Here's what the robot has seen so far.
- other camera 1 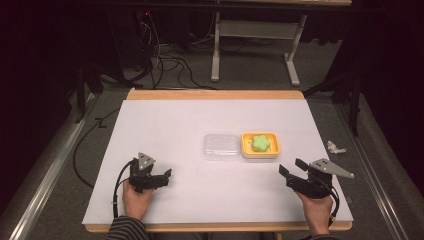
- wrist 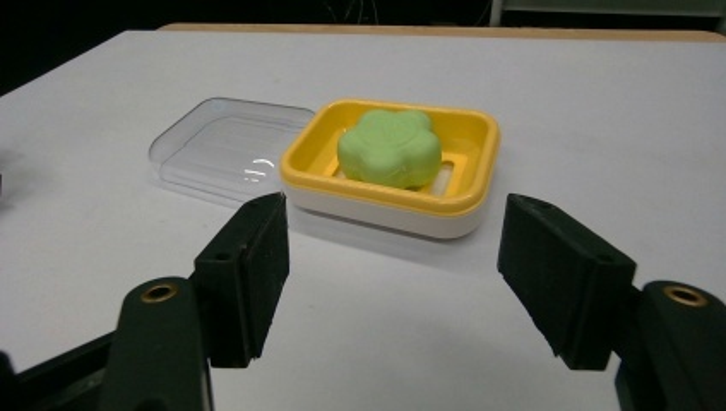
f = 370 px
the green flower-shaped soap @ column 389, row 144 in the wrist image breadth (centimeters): 6.3
